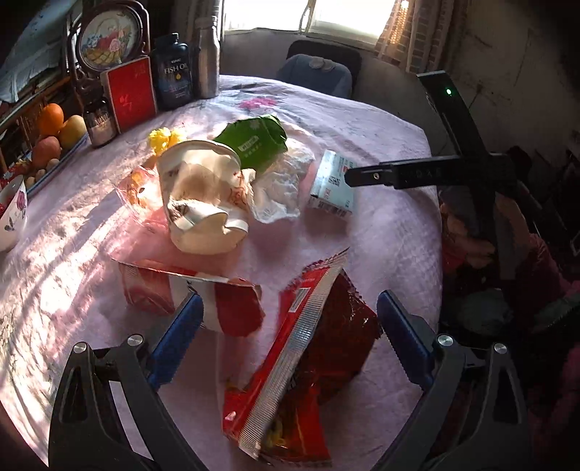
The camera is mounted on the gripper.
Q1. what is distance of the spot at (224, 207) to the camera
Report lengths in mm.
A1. I'd say 173 mm.

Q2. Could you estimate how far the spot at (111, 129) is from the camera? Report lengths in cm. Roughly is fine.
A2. Depth: 30 cm.

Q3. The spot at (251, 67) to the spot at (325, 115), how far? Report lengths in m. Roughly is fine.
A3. Looks like 1.17 m.

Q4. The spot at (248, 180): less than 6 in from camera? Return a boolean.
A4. false

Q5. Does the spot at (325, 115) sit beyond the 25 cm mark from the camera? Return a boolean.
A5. true

